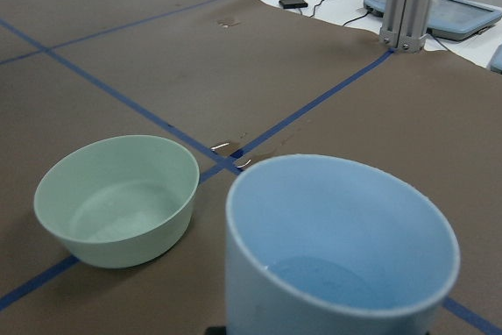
will need to grip the bowl at 116,199, how wide is it
Answer in inches.
Answer:
about 4.3 inches
Let me know the depth of the cup at 339,249. Answer in inches.
Answer:
about 6.4 inches
I want to know how far the cup at 339,249 is from the bowl at 116,199. Answer in inches.
Answer:
about 9.7 inches
